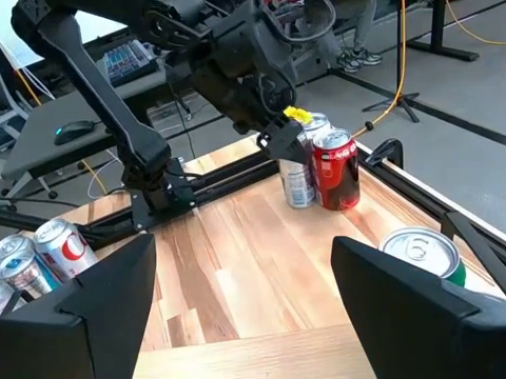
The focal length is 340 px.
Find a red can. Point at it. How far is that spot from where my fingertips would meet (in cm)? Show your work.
Where the fingertips would meet: at (253, 248), depth ≈ 10.9 cm
Red can: at (334, 146), depth ≈ 48.9 cm
Ahead = object depth - fingertip depth = 48.9 - 10.9 = 38.0 cm
Right of the fingertips ≈ 15.3 cm
Down from the fingertips ≈ -8.0 cm
Straight-line distance = √(ahead² + right² + down²) = √(38.0² + 15.3² + (-8.0)²) = 41.7 cm
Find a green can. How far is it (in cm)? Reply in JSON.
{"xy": [419, 245], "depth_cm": 26.3}
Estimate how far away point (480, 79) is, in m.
2.432
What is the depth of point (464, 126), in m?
2.060
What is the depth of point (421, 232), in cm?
27.3
